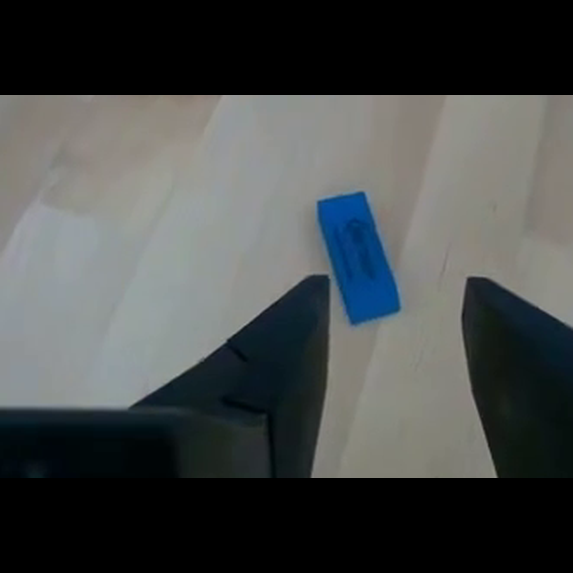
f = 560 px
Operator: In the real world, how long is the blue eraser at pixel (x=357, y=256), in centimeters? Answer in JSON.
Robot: {"estimate_cm": 5.0}
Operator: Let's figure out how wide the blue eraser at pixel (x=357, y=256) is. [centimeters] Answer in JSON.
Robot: {"estimate_cm": 2.2}
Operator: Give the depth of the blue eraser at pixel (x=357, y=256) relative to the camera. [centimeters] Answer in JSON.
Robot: {"estimate_cm": 21.7}
